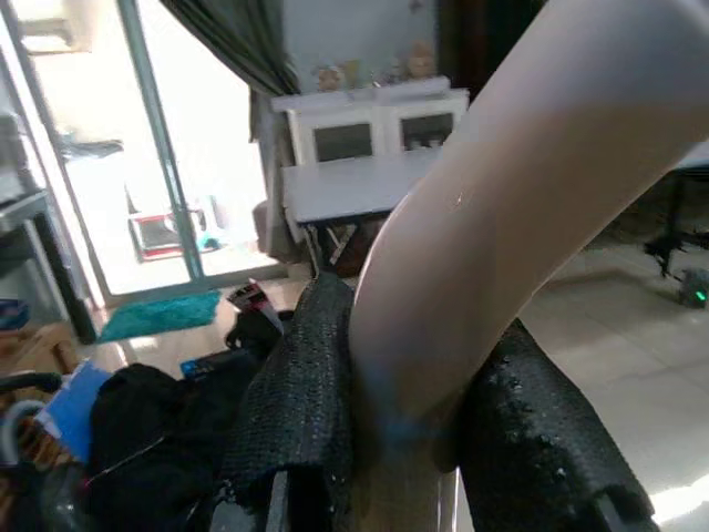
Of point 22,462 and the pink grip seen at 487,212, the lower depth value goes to the pink grip seen at 487,212.
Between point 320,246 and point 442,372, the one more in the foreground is point 442,372.
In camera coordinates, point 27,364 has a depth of 99 centimetres.
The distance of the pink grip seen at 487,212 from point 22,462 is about 110 centimetres.
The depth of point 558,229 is 6 centimetres.
